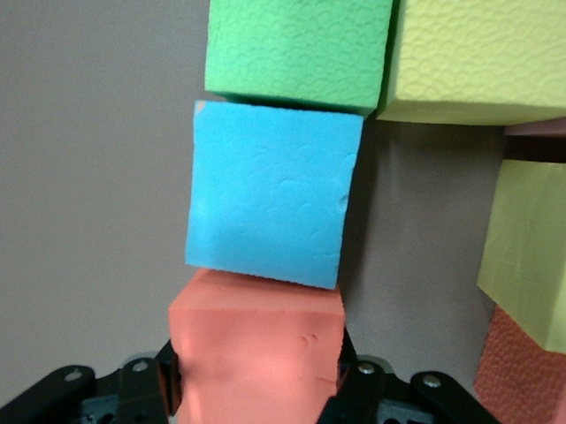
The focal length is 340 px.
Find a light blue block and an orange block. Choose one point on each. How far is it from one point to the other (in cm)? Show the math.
Light blue block: at (270, 207), depth ≈ 12.4 cm
Orange block: at (256, 339), depth ≈ 12.0 cm
Difference in the image plane ≈ 4.7 cm
Depth difference = 12.4 − 12.0 = 0.4 cm
Distance = √(difference in the image plane² + depth difference²) = √(4.7² + 0.4²) = 4.7 cm
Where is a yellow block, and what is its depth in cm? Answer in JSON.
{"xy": [481, 57], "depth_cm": 9.6}
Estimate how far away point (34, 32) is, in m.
0.183
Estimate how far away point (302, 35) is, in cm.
11.0
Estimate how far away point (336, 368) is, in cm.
12.1
